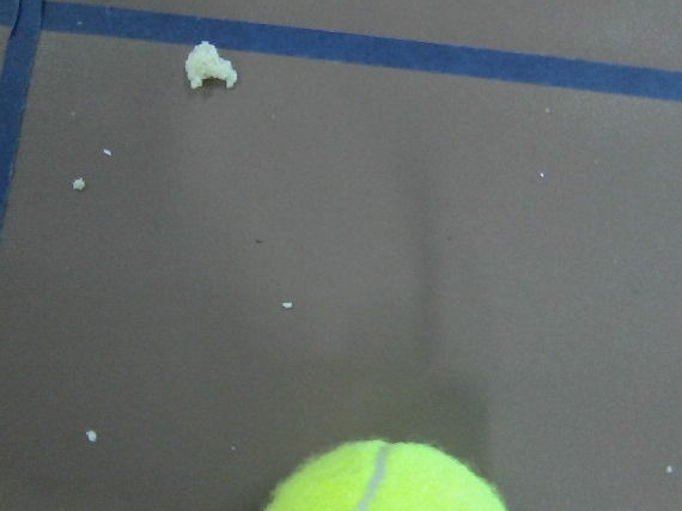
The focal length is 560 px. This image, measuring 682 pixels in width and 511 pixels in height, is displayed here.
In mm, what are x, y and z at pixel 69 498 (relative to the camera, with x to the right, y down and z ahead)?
(-83, 74, 170)

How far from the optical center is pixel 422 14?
0.611ft

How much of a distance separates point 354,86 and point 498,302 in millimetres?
84

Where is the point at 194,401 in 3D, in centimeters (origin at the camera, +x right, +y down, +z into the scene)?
(-4.6, 4.6, 17.3)

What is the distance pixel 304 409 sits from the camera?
0.173 m

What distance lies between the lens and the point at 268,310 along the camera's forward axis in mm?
176

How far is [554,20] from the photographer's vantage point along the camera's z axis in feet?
0.611

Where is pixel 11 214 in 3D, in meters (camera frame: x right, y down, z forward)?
(-0.106, -0.013, 0.179)

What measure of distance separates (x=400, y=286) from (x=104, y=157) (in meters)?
0.105

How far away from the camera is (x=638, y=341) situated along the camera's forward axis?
17.5 cm

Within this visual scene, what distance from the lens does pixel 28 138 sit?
0.182 metres

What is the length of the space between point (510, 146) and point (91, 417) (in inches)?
6.23

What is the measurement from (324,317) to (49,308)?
87 mm

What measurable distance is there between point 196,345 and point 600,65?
0.161 meters

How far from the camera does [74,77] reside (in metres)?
0.184

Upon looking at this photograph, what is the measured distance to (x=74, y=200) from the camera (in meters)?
0.180

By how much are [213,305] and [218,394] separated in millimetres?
28

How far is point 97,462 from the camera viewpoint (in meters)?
0.171
